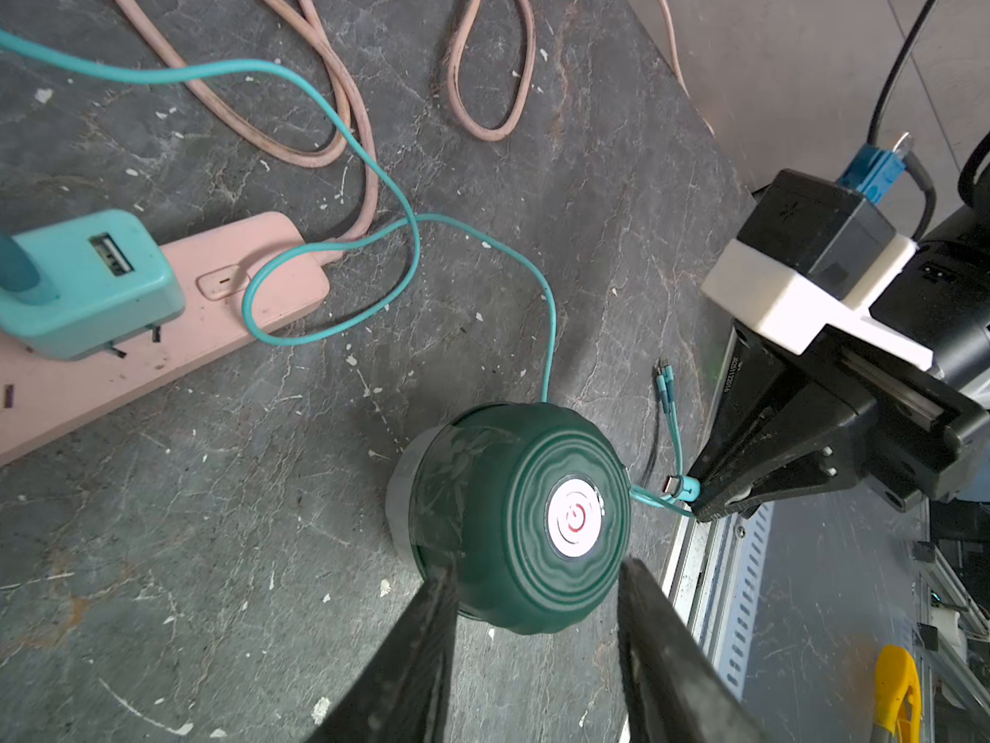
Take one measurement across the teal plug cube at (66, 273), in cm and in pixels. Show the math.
True span ≈ 4.0 cm
Edge pixels: (50, 225), (92, 350)
Apparent span = √((92 − 50)² + (350 − 225)²) = 132 px
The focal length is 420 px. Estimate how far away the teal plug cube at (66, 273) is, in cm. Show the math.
Distance from the camera = focal length × true span / apparent span = 420 × 4.0 / 132 = 12.7 cm
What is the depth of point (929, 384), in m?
0.149
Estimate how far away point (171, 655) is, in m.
0.167
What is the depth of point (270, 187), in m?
0.220
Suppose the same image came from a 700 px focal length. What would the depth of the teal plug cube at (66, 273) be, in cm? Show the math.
Distance from the camera = focal length × true span / apparent span = 700 × 4.0 / 132 = 21.2 cm
